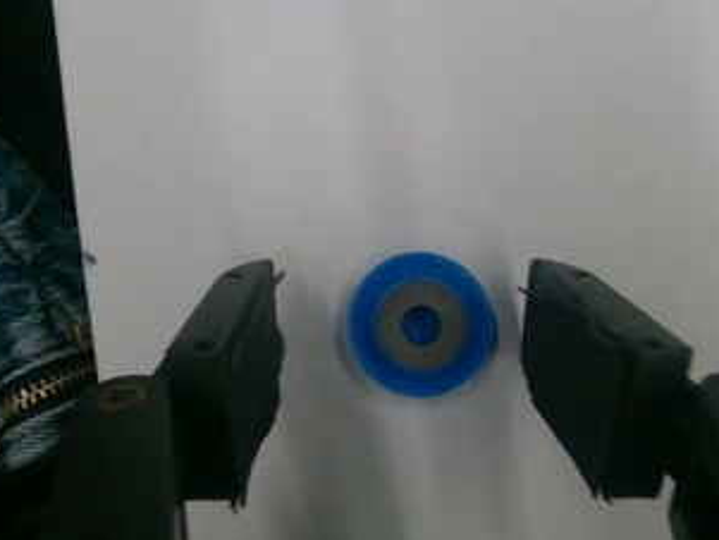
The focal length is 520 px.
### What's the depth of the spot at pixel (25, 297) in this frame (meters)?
About 0.153 m

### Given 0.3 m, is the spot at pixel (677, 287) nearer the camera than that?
Yes

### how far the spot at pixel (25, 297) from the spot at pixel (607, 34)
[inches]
About 6.7 in

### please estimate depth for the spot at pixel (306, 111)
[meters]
About 0.114 m

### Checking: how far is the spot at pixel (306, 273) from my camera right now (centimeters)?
About 11.4 cm

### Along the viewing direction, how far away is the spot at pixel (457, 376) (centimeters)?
About 10.5 cm

